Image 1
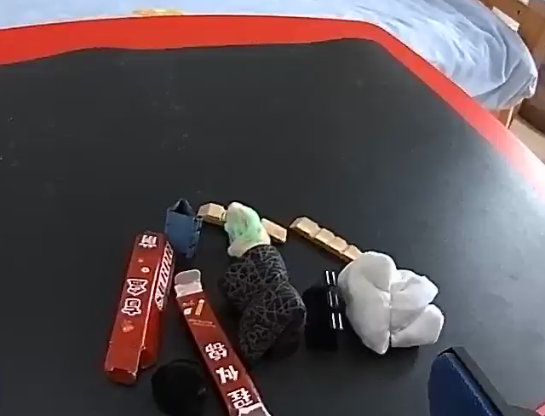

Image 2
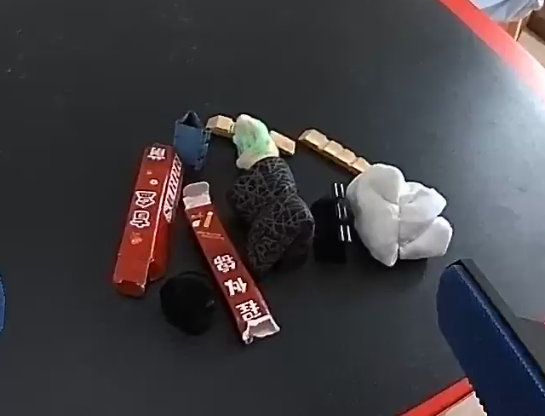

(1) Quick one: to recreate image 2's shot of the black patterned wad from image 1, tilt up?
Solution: no
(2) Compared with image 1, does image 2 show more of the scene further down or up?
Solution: down
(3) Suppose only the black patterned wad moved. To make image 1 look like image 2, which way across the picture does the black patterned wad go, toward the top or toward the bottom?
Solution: toward the top
